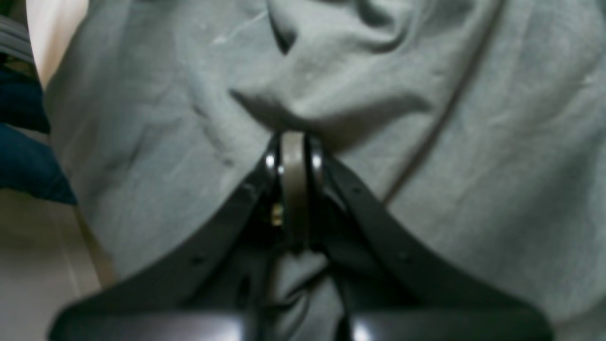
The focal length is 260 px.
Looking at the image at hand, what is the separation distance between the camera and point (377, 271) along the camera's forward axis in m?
0.060

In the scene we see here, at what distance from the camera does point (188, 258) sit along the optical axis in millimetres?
58

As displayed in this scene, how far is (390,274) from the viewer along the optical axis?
5.6cm

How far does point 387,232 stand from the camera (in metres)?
0.067

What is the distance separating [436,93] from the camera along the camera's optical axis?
11.7 centimetres

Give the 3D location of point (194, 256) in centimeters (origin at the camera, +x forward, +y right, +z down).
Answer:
(5.9, -2.5, 1.9)

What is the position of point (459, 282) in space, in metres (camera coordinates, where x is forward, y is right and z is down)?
(0.052, 0.032, 0.023)

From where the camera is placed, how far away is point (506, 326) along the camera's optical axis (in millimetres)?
40

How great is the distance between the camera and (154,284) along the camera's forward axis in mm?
51

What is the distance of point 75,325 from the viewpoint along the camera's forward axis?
38mm

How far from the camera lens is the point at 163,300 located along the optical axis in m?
0.048
